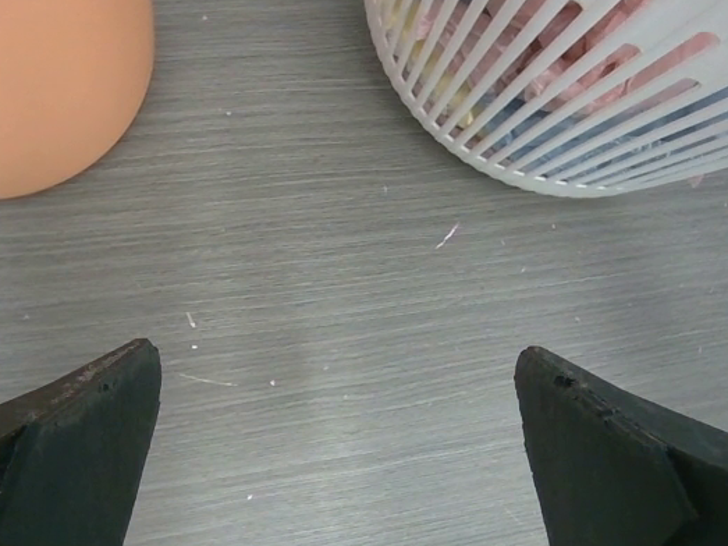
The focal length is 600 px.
Could you work out the distance between point (14, 88) and point (487, 379), in m?
0.329
How far into the scene is point (93, 315), counting from the camera, in m?
0.377
is point (304, 85) behind point (14, 88) depth-wise
Yes.
Find the distance between point (93, 315) and point (304, 85). [m]
0.212
What depth does the camera see point (487, 379) at, in m?
0.422
Give me the depth of point (678, 514). [m]
0.077
Estimate the distance from the camera to point (455, 95). [m]
0.342
